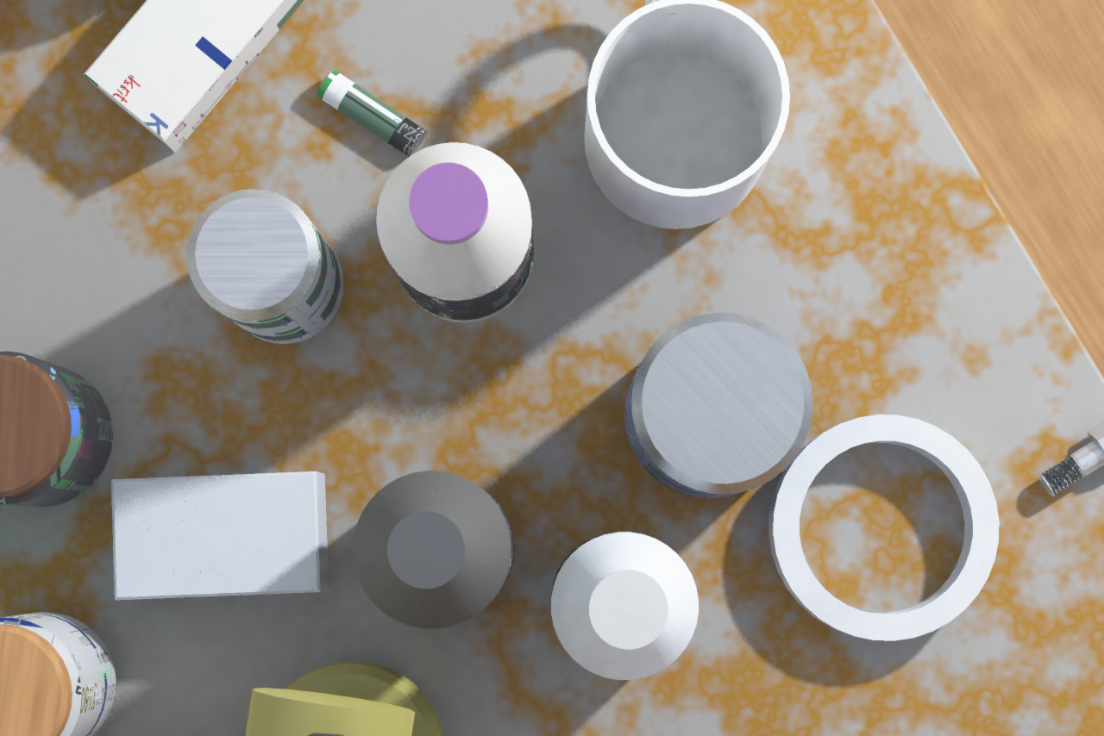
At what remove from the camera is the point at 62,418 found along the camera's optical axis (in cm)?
109.0

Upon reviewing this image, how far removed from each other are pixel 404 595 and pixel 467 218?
6.17 inches

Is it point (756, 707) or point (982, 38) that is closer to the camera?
point (756, 707)

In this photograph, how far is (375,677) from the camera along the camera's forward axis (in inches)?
45.43

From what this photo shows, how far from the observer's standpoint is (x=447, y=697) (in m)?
1.19

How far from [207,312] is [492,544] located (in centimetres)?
20.6

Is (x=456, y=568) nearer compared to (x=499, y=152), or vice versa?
(x=456, y=568)

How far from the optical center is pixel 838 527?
46.97 inches

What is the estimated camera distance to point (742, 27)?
110.4 cm

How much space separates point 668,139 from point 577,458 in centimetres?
14.9

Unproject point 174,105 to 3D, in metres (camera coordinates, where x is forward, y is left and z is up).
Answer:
(1.169, 0.165, 0.115)

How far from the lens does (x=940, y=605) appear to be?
1.17 m

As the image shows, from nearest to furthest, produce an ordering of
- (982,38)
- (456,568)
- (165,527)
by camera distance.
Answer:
(456,568)
(165,527)
(982,38)

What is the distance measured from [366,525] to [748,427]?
159mm

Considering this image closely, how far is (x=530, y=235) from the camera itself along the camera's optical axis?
108.8 centimetres

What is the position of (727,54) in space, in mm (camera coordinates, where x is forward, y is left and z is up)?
(1173, -77, 137)

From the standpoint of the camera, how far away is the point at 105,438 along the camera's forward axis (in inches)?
46.10
